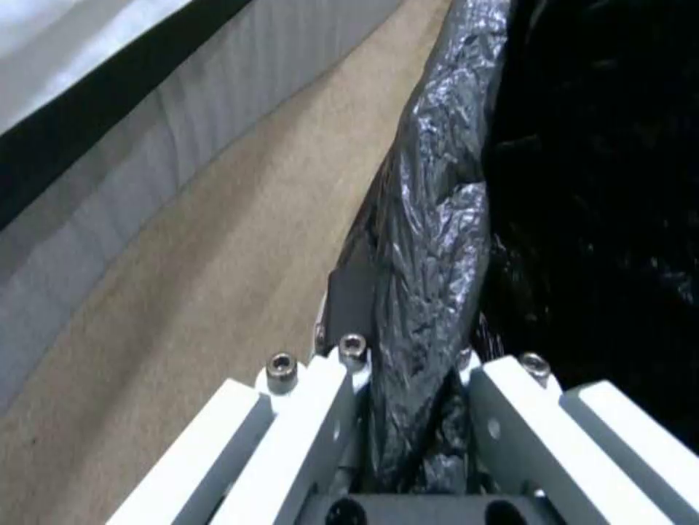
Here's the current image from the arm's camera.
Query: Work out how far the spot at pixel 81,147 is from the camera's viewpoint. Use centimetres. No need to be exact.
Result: 31cm from the camera.
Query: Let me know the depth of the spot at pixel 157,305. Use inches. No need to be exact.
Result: 18in from the camera.
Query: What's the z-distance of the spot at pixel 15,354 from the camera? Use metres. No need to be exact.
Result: It's about 0.38m away.
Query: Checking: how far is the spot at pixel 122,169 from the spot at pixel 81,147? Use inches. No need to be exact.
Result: Approximately 5in.
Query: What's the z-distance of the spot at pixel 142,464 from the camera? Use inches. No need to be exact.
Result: Looks like 15in.
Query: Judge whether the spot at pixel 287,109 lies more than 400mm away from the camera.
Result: yes
